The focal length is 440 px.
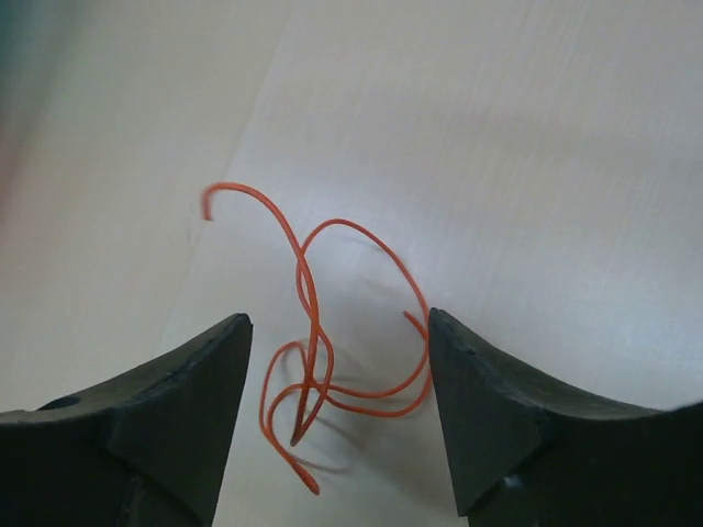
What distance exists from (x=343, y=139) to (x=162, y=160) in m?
0.105

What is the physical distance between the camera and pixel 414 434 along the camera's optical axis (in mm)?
171

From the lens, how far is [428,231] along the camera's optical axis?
18.3 cm

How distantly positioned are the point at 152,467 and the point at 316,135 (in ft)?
0.540

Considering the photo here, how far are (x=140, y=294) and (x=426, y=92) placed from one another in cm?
17.4

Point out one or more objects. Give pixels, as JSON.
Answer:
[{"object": "loose orange cable", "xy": [311, 296]}]

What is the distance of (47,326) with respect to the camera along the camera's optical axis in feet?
0.789

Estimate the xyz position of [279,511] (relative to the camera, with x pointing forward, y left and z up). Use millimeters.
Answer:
(182, 31, -103)

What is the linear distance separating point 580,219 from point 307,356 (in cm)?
12.4

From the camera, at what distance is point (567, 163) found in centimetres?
17.0

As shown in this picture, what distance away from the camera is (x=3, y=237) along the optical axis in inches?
10.39

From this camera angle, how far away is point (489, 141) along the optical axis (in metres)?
0.181

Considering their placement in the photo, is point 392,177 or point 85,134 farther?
point 85,134

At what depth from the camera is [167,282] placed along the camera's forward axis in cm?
22.0

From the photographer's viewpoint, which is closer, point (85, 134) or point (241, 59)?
point (241, 59)

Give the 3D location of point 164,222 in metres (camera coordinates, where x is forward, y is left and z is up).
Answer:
(0.228, 0.100, 0.023)

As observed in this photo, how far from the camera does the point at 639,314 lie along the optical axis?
0.154 metres

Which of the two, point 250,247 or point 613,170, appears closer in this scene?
point 613,170
